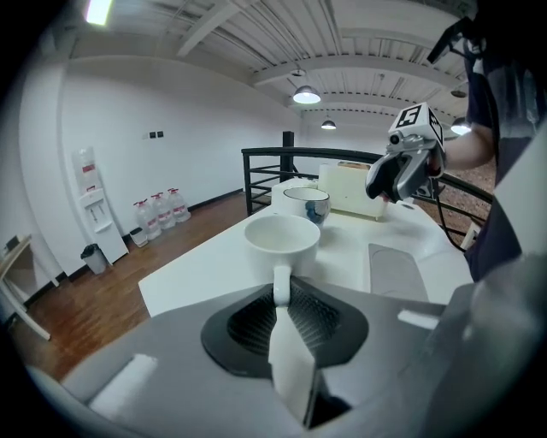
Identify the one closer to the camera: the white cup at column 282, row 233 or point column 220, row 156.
white cup at column 282, row 233
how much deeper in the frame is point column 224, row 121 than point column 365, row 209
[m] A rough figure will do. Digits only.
1.9
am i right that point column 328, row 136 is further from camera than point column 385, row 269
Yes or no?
Yes
